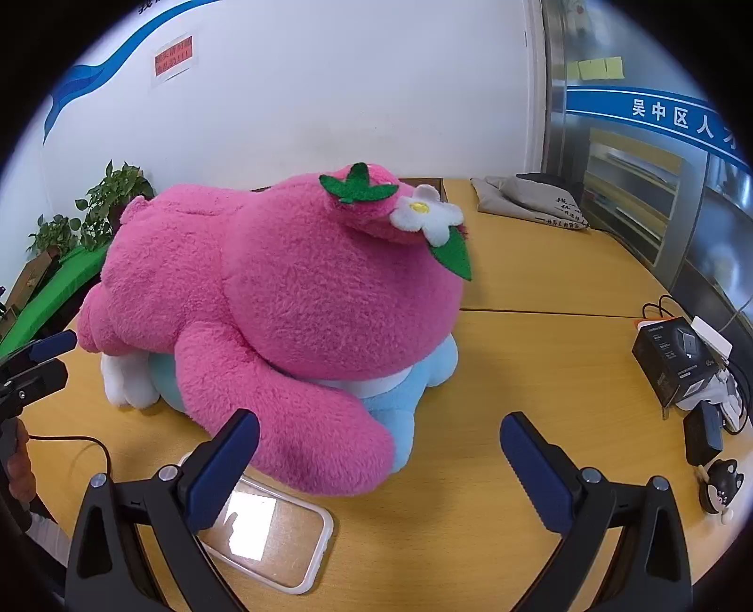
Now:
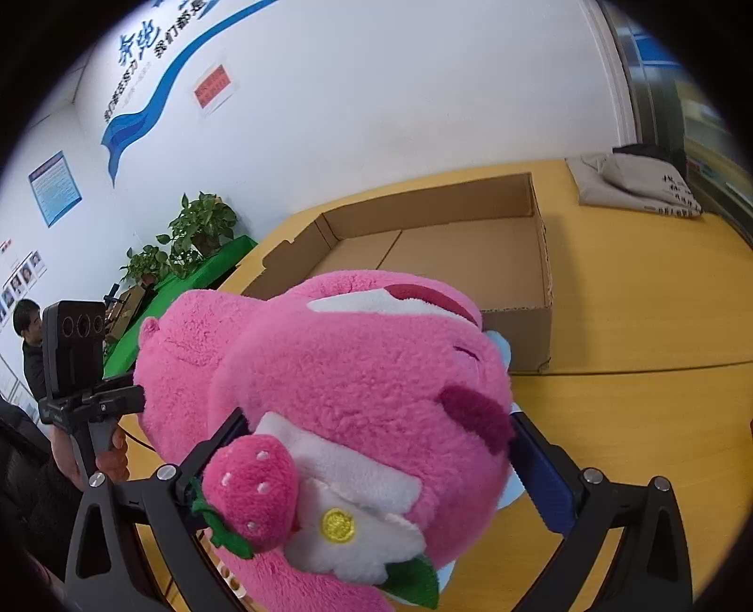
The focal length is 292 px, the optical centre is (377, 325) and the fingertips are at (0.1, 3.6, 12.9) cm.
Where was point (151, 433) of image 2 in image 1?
[133, 288]
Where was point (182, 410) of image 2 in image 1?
[190, 248]
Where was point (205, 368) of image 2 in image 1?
[221, 216]
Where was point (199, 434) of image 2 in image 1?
[208, 265]
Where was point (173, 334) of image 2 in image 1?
[180, 199]
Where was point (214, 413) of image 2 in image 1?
[239, 236]
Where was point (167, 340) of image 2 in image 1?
[171, 204]
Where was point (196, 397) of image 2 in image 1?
[209, 235]
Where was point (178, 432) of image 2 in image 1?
[180, 269]
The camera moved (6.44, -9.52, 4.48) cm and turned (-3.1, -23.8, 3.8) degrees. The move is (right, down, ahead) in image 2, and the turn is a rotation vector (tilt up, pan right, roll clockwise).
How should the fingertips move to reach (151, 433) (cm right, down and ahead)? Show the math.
Match in image 1: (133, 288)
Lens distortion: too large to triangulate
Estimated depth ~ 13.9 cm
Right of the camera ~ -14.9 cm
Down from the camera ~ 7.1 cm
Offset = (right, down, depth) - fingertips = (-14.9, 7.1, 13.9) - (0.1, 3.6, 12.9) = (-15.0, 3.5, 1.0) cm
Would closing now pinch that exact spot? no
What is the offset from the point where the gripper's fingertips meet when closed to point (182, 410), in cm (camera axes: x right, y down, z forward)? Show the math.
Match in image 1: (190, 248)
Lens distortion: too large to triangulate
Estimated depth ~ 13.2 cm
Right of the camera ~ -11.0 cm
Down from the camera ~ 4.8 cm
Offset = (right, down, depth) - fingertips = (-11.0, 4.8, 13.2) - (0.1, 3.6, 12.9) = (-11.1, 1.2, 0.3) cm
Would closing now pinch that exact spot? no
